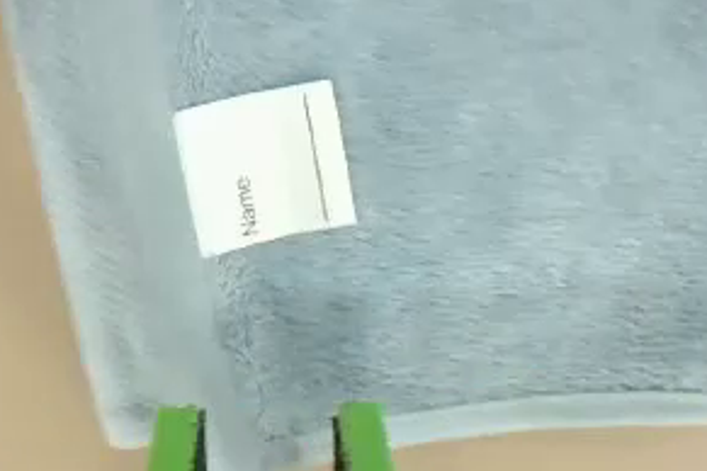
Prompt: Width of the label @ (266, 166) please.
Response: 3.5 cm

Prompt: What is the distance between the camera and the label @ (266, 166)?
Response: 18.8 cm

